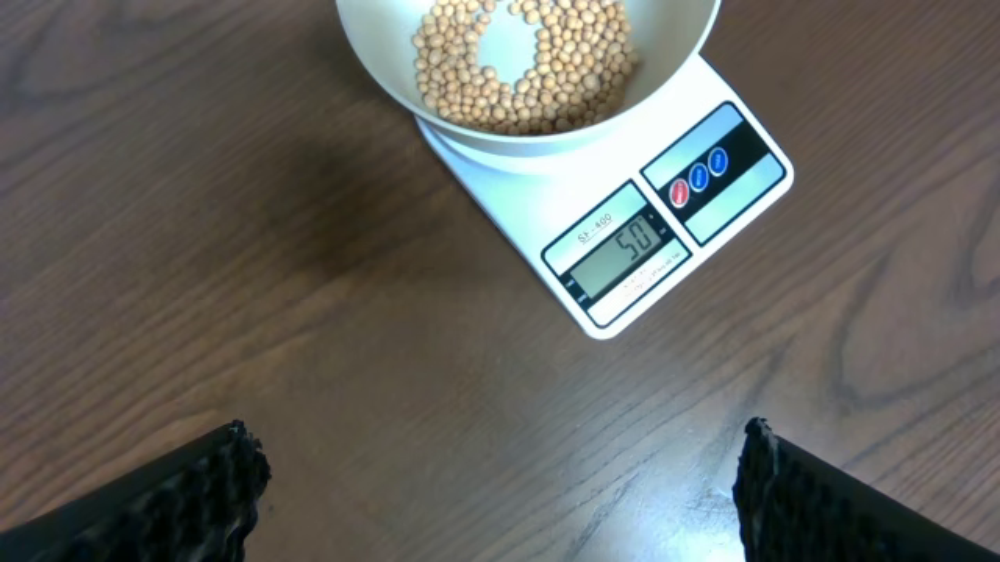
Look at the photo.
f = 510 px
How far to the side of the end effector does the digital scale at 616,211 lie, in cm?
Looks like 6.3 cm to the right.

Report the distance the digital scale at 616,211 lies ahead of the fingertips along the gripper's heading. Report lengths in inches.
Still 8.0 in.

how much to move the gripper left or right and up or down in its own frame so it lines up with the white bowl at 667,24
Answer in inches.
The gripper should go 3.1 in to the right and 3.0 in up.

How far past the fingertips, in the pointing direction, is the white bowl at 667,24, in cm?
Looks like 20.5 cm.

